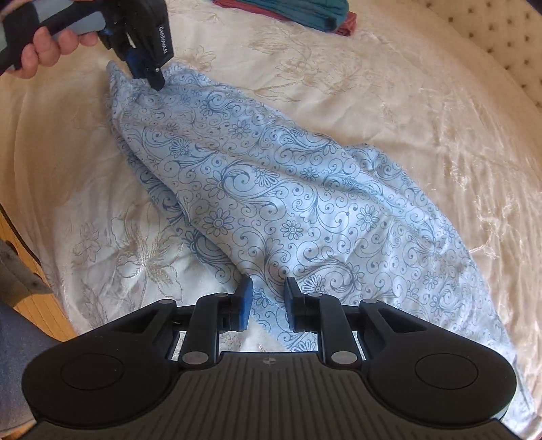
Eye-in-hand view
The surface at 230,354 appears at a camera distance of 6 cm.
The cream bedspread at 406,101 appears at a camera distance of 32 cm.
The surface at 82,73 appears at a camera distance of 21 cm.
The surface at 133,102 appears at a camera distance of 21 cm.
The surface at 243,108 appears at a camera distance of 23 cm.
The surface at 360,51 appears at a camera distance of 37 cm.
